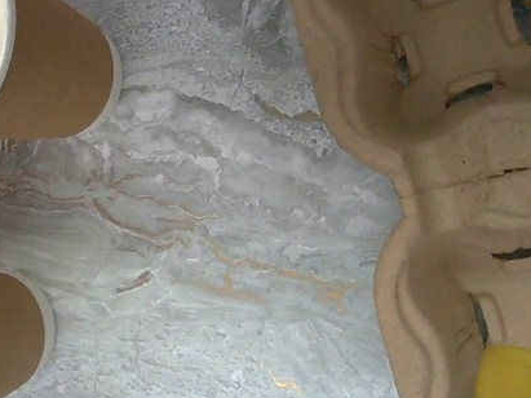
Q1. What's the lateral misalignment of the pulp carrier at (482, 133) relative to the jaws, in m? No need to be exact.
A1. Right: 0.08 meters.

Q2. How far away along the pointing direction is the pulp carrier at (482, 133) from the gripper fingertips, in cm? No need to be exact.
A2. ~8 centimeters.

